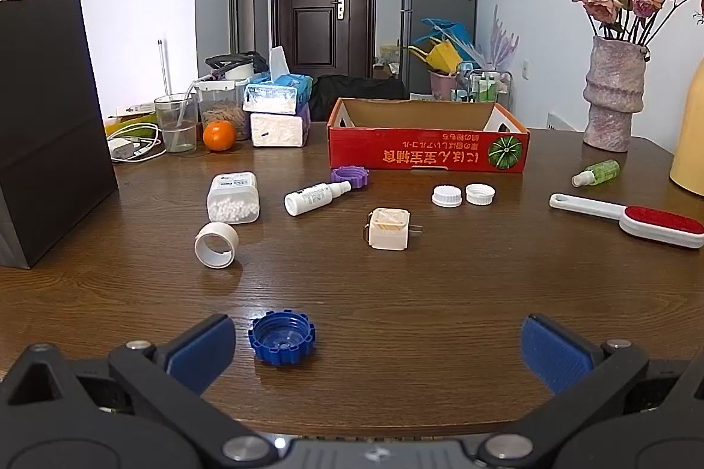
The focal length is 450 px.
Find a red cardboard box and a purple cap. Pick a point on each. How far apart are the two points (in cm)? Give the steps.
Red cardboard box: pixel (370, 132), depth ≈ 68.0 cm
Purple cap: pixel (356, 176), depth ≈ 64.5 cm
Gap in the image plane ≈ 7.2 cm
Depth gap = 68.0 - 64.5 = 3.5 cm
Distance = √(gap in the image plane² + depth gap²) = √(7.2² + 3.5²) = 8.0 cm
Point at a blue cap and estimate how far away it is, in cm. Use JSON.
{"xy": [283, 336], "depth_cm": 35.2}
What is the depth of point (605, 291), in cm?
42.0
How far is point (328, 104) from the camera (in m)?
2.090
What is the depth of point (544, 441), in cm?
6.1
